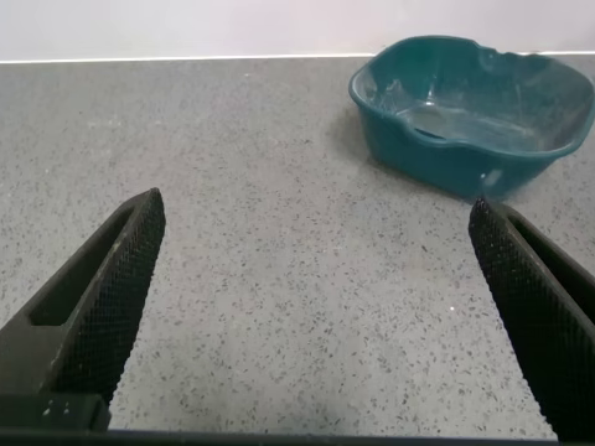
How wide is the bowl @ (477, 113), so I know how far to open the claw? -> 19.0 centimeters
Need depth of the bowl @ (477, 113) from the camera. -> 46.9 centimeters
